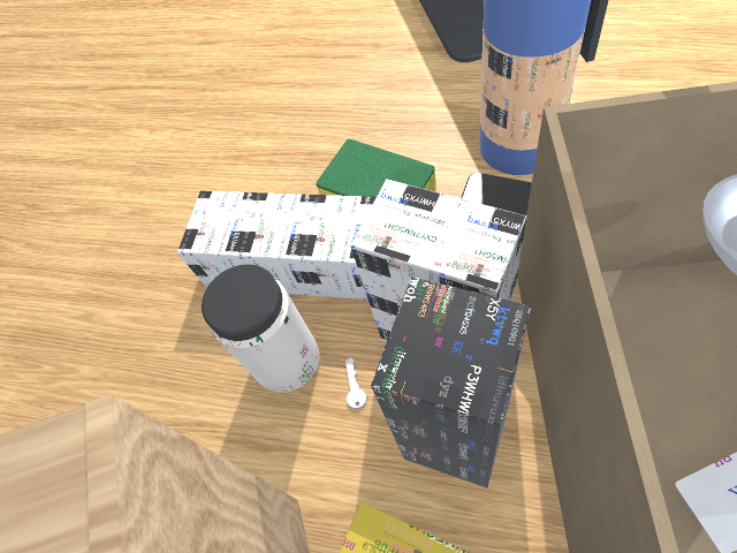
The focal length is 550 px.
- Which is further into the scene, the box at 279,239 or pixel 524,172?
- Pixel 524,172
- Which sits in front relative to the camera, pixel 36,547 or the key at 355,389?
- Pixel 36,547
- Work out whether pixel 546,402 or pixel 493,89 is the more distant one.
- Pixel 493,89
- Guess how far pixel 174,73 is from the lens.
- 0.784 metres
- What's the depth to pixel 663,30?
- 0.680 metres
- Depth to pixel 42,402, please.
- 0.554 metres
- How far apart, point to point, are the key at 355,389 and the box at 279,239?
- 0.157 metres
